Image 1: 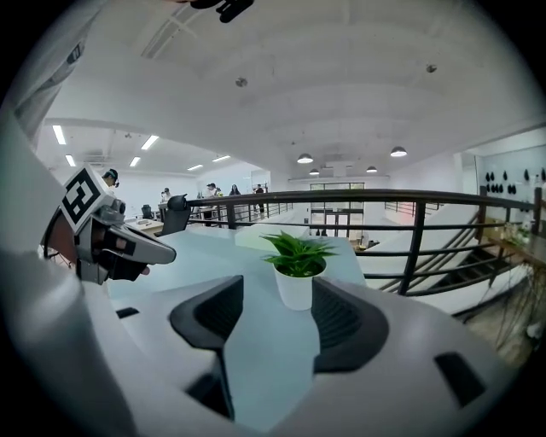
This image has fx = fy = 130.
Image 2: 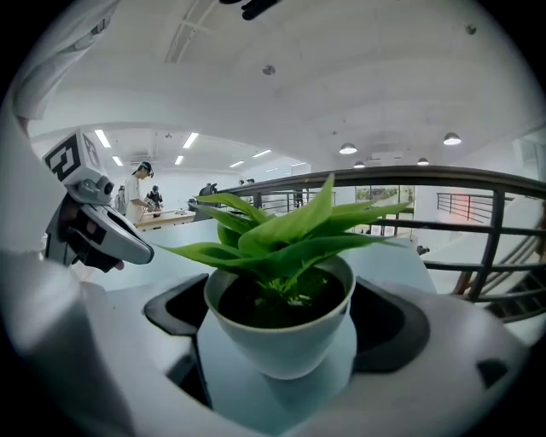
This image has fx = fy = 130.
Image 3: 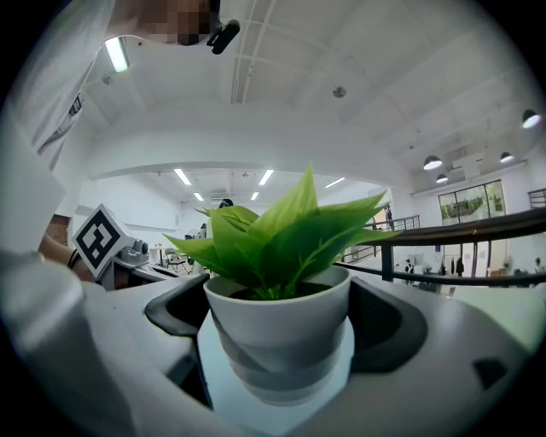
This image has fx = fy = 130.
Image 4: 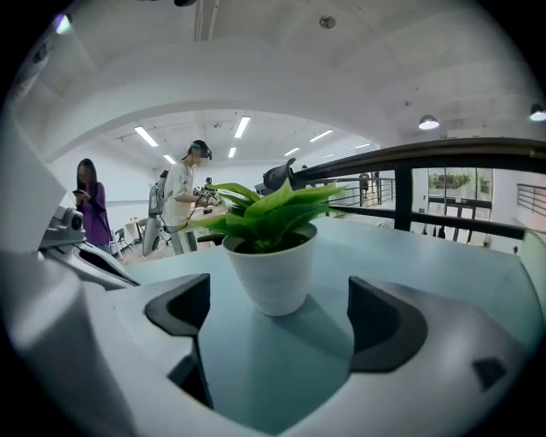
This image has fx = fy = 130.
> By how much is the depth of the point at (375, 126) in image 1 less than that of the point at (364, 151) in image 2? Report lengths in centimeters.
185 centimeters
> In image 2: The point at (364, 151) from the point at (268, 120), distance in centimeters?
484 centimeters
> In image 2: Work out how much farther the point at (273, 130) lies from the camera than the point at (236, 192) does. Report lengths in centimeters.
192 centimeters
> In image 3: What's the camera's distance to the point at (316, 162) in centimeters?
239 centimeters
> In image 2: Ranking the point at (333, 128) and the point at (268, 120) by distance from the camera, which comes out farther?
the point at (333, 128)
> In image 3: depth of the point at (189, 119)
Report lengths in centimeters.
159 centimeters
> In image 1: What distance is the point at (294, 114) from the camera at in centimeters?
331 centimeters
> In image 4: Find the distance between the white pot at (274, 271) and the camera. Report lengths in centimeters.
10 centimeters
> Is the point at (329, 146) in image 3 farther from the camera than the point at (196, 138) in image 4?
no
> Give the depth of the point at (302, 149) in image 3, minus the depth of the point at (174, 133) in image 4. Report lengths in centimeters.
-82 centimeters
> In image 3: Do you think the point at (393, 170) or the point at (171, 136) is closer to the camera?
the point at (171, 136)
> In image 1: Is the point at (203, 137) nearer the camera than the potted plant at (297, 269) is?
no
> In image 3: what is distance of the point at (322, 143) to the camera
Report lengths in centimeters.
245 centimeters
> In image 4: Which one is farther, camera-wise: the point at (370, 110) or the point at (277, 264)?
the point at (370, 110)
